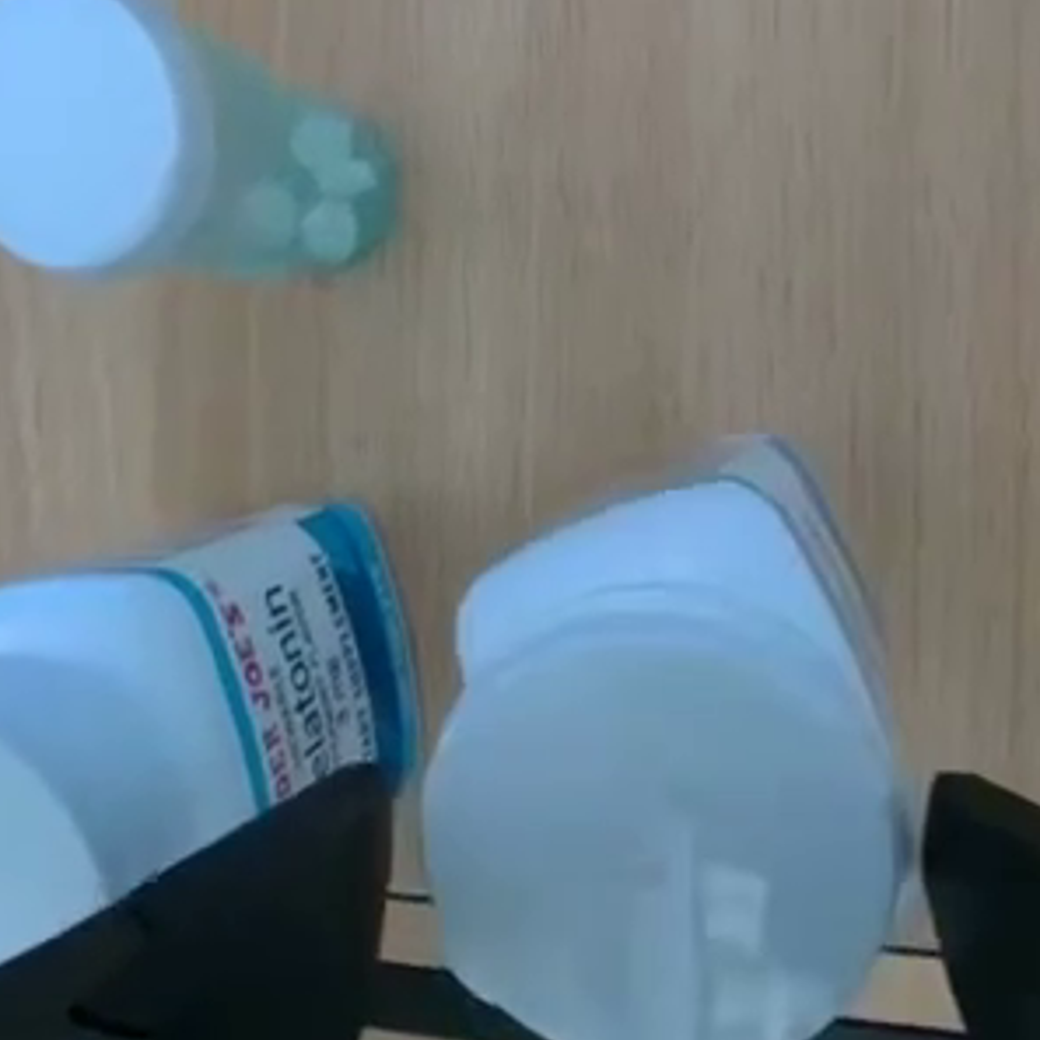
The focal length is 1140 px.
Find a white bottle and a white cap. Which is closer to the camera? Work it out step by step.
White bottle: pixel (134, 698), depth ≈ 11.7 cm
White cap: pixel (663, 779), depth ≈ 8.9 cm
Depths: 8.9 < 11.7
Closer: white cap
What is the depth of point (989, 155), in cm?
14.4
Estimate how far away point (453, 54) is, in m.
0.155
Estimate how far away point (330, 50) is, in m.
0.158
